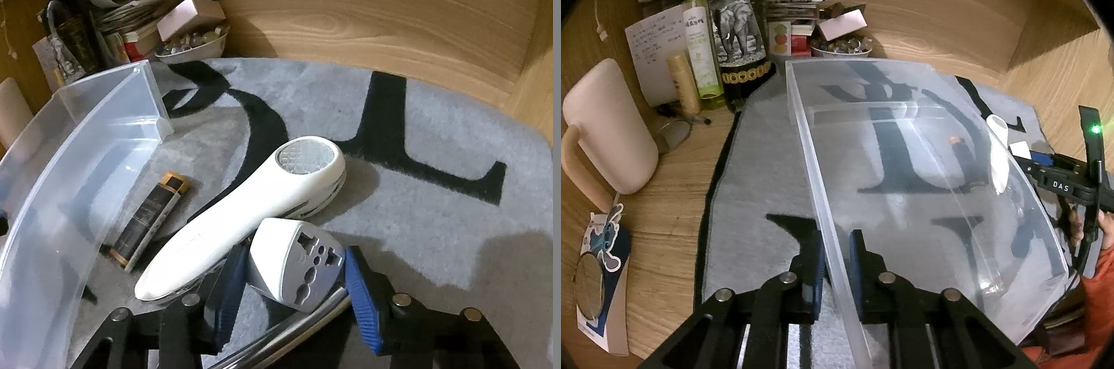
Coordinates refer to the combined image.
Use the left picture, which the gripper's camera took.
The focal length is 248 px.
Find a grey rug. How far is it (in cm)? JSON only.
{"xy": [441, 207], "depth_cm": 15.2}
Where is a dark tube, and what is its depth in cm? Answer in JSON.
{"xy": [150, 221], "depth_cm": 14.2}
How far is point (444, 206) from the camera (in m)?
0.152
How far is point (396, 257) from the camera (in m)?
0.134
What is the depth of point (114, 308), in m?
0.113
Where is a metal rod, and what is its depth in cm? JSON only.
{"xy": [276, 344], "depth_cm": 10.1}
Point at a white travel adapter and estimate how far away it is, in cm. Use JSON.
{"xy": [296, 261], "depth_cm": 10.0}
